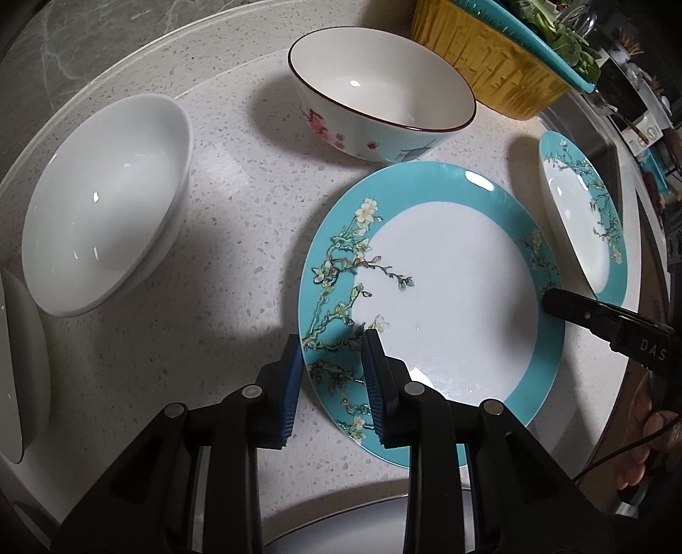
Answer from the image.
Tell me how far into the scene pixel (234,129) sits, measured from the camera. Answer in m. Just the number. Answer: 0.168
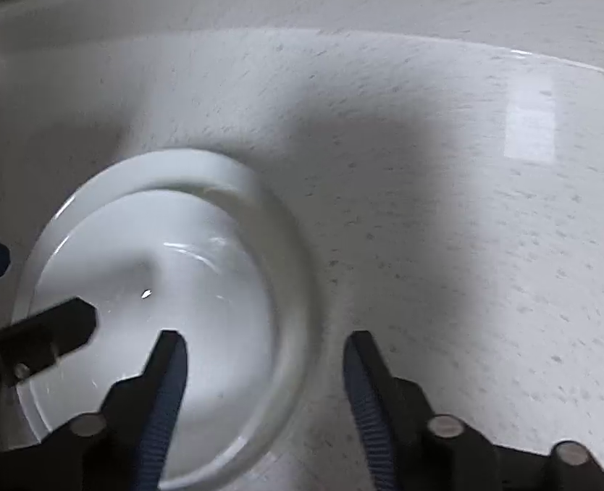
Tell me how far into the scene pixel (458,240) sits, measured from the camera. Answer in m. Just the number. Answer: 0.218
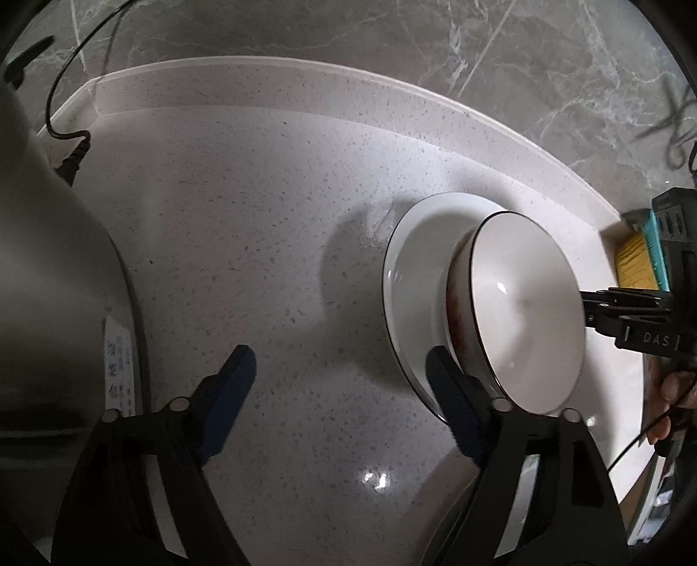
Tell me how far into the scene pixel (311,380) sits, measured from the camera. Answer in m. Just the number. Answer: 0.164
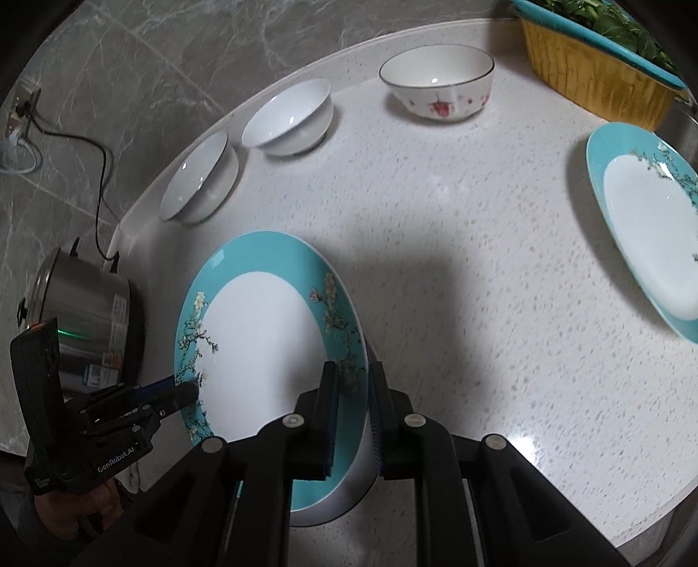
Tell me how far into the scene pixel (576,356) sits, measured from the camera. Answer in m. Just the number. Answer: 0.127
